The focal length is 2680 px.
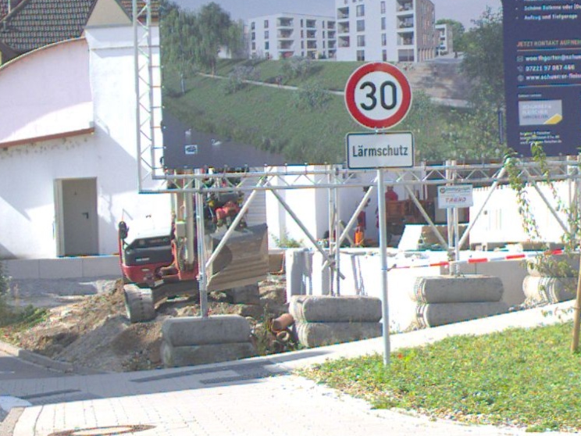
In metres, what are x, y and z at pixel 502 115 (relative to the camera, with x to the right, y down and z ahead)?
(2.66, -1.28, 33.53)

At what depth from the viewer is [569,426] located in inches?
624

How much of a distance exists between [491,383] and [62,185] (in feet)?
173

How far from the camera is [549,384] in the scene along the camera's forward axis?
18.3m

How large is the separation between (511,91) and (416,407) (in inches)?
621

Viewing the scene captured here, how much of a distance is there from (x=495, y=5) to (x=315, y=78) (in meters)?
2.46

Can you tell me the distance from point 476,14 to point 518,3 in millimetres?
560

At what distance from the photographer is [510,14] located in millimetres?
33543

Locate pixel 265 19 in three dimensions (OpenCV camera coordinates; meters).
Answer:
(-0.31, -2.44, 33.13)

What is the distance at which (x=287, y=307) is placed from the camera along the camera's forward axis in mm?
39773

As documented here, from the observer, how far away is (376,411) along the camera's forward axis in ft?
59.8

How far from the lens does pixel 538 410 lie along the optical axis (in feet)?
55.4

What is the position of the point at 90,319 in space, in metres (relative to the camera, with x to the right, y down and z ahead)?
(-3.63, 1.84, 48.61)

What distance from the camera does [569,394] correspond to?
17.7 meters

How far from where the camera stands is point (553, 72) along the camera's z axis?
3368 centimetres

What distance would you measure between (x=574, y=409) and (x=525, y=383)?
83.4 inches

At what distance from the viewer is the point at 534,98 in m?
33.6
